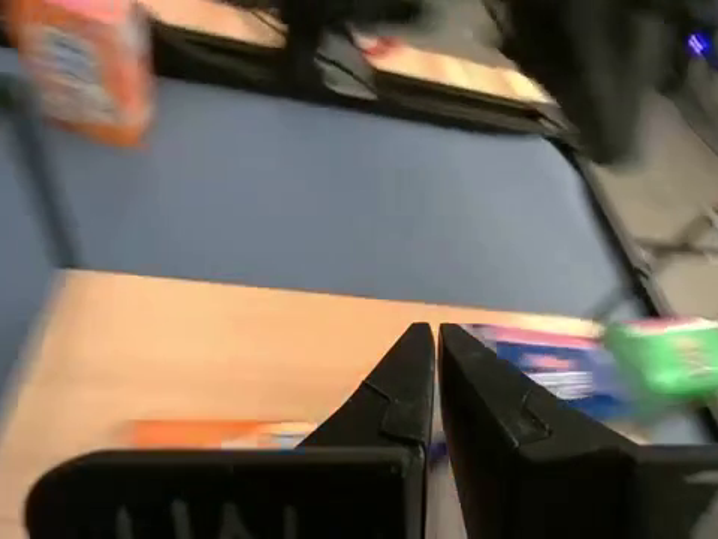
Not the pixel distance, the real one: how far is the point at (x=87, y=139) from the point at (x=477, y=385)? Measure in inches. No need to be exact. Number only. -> 18
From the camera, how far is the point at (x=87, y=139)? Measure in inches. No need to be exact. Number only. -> 17
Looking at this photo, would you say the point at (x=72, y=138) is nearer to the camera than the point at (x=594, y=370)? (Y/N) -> N
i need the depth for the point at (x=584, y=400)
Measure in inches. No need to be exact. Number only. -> 8
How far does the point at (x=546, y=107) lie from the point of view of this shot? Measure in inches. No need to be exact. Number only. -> 26
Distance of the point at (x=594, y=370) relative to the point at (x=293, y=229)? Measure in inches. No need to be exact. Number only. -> 11
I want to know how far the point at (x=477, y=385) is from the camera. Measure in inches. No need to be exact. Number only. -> 3
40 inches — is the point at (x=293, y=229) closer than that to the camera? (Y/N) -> Y
